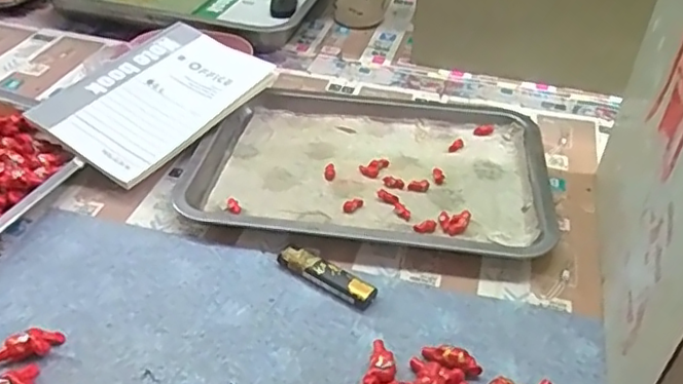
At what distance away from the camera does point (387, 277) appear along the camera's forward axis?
470mm

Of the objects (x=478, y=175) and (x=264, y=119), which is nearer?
(x=478, y=175)

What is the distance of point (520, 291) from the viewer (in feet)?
1.519

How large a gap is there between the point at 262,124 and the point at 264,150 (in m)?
0.042

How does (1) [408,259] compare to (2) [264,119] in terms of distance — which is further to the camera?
(2) [264,119]

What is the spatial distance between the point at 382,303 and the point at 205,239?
0.498 ft

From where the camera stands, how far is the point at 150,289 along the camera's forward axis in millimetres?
456

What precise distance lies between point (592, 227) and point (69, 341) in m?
0.415

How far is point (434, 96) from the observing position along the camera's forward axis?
0.678m

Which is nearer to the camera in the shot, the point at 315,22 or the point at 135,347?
the point at 135,347

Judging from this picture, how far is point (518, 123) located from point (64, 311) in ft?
1.431

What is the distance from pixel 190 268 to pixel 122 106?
20.0 centimetres

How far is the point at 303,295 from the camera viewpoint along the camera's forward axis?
0.455 metres

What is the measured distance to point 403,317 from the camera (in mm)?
440

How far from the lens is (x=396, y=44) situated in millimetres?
774

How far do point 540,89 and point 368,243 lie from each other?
32.6 cm

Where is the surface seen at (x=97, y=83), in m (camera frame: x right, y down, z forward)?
(-0.235, -0.104, 0.597)

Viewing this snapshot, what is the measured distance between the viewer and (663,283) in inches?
13.49

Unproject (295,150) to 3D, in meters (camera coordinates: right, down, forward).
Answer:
(-0.044, -0.040, 0.594)

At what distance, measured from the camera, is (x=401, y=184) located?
0.551 metres

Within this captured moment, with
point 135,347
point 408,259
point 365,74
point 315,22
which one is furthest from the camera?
point 315,22

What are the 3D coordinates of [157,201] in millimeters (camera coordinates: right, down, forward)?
(-157, 8, 530)

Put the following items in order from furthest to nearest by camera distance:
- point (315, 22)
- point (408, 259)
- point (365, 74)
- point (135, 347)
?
point (315, 22) > point (365, 74) > point (408, 259) > point (135, 347)
